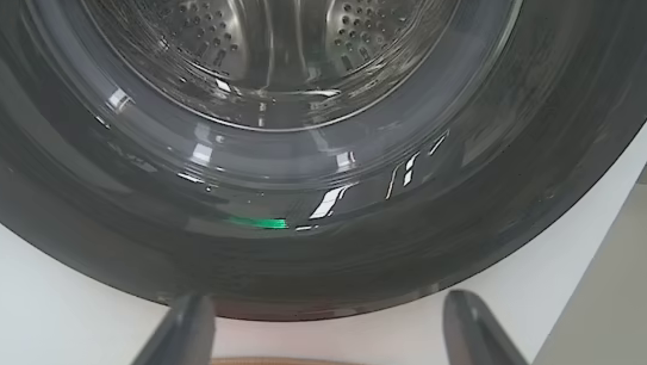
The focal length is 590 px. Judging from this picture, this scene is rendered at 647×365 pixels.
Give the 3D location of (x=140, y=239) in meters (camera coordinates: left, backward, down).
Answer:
(0.127, -0.404, 0.039)

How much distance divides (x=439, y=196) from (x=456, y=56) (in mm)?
96

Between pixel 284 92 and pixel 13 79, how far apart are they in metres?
0.179

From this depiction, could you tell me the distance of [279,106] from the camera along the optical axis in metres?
0.436

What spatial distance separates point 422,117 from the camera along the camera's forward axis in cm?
42.7

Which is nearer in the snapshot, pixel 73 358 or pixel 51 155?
pixel 51 155

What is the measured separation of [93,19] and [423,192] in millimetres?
253

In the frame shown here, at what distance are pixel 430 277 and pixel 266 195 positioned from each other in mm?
136

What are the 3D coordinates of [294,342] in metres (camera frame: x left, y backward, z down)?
(0.025, -0.523, 0.146)

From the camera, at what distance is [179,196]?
1.332 feet

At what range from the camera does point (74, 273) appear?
17.99 inches

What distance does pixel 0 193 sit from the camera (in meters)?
0.378

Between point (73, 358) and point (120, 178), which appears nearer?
point (120, 178)

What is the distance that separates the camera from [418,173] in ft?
1.343

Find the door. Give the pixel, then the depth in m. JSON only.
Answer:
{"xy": [577, 37], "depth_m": 0.347}

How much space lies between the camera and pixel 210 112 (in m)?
0.431

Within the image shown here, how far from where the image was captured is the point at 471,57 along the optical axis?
392 mm
